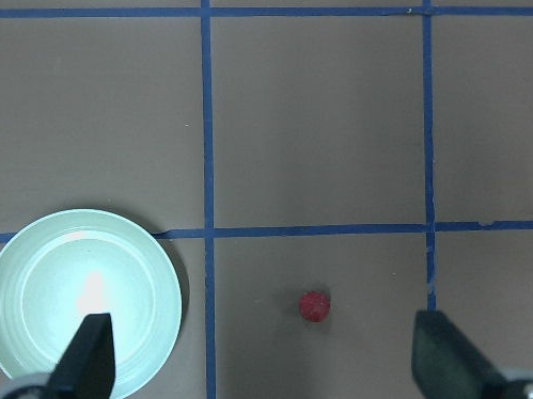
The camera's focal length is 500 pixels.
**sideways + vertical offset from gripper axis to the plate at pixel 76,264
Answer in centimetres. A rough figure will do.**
Go 17 centimetres to the left and 10 centimetres down.

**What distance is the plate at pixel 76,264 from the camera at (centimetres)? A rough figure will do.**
Somewhere near 51 centimetres.

